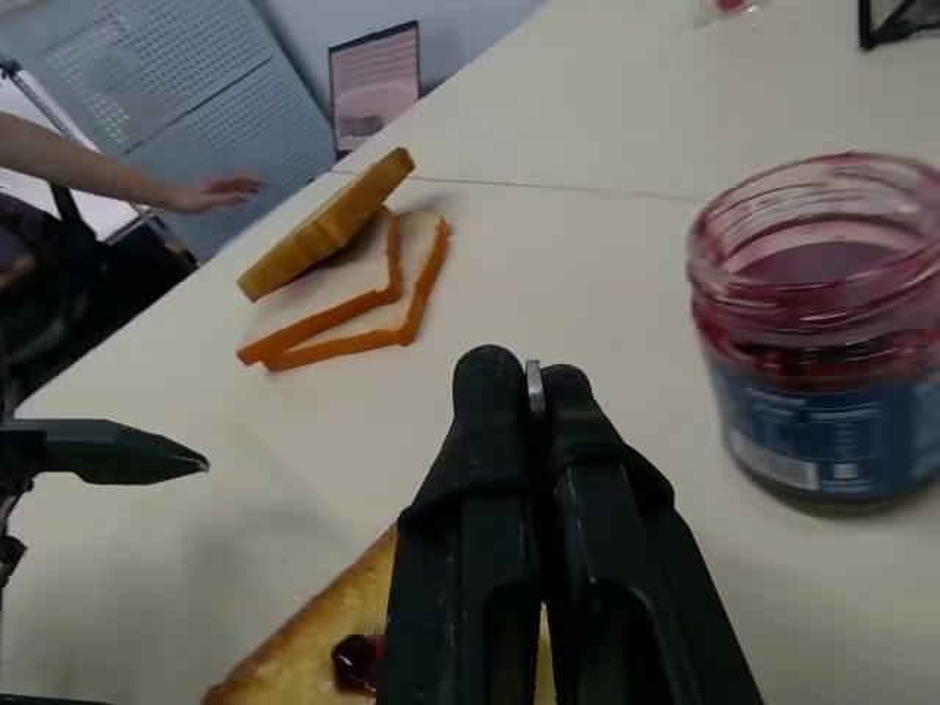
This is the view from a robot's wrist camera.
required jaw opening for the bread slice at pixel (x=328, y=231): 25 mm
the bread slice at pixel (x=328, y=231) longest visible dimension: 148 mm
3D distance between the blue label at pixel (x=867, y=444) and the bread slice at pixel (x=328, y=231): 285 mm
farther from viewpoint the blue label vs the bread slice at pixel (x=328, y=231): the bread slice
